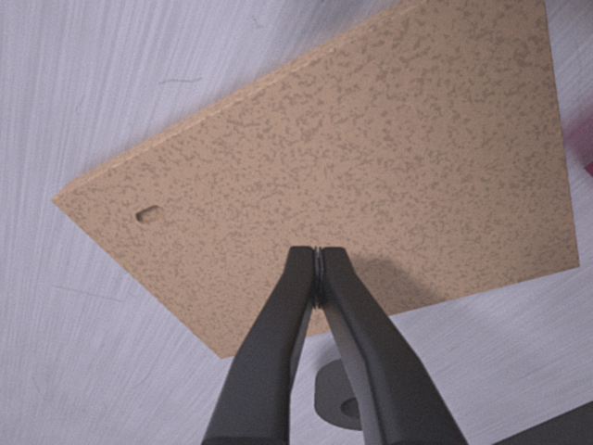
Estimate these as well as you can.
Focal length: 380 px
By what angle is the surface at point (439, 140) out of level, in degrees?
0°.
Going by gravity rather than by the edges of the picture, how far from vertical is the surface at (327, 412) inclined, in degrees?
90°.
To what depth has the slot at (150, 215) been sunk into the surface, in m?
0.003 m.
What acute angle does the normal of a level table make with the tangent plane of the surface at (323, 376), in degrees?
0°.
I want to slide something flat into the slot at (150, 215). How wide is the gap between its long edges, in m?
0.008 m.
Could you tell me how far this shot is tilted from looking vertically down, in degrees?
38°.
